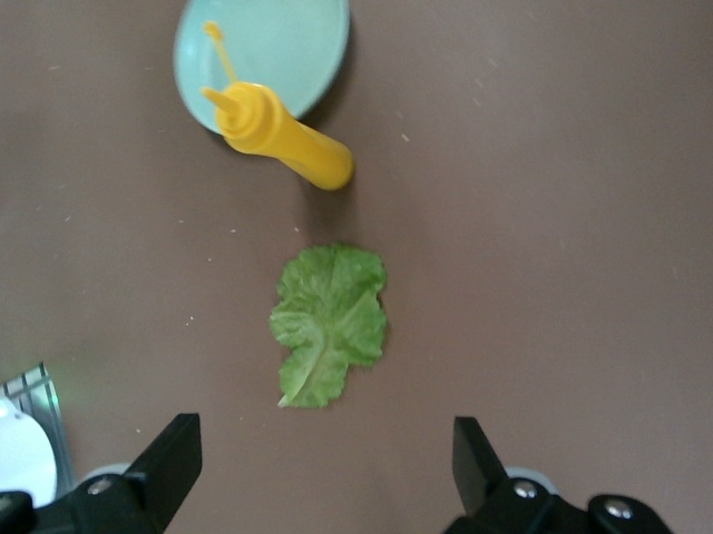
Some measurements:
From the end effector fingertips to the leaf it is 236 mm.
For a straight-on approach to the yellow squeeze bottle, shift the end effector 55 mm to the left and 141 mm up.
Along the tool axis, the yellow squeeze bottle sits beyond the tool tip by 125 mm.
